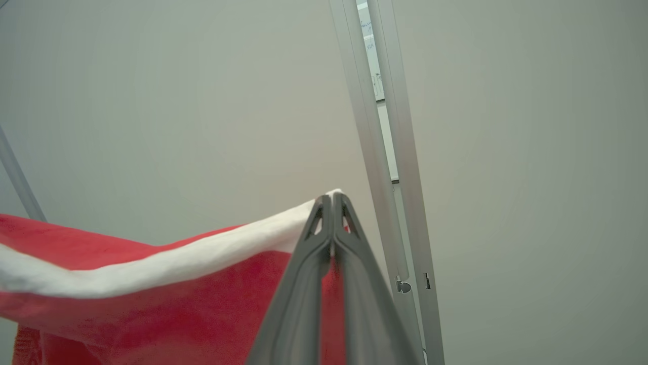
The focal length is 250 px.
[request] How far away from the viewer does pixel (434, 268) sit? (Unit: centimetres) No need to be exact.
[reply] It's about 45 centimetres away.
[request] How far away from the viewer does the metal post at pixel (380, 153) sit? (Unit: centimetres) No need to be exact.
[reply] It's about 40 centimetres away.
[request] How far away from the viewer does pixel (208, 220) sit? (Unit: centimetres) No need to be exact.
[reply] It's about 52 centimetres away.
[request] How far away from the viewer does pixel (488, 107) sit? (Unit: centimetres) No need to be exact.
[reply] It's about 35 centimetres away.
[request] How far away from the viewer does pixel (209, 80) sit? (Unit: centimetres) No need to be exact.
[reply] It's about 42 centimetres away.
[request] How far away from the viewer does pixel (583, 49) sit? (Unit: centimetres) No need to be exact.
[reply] It's about 30 centimetres away.
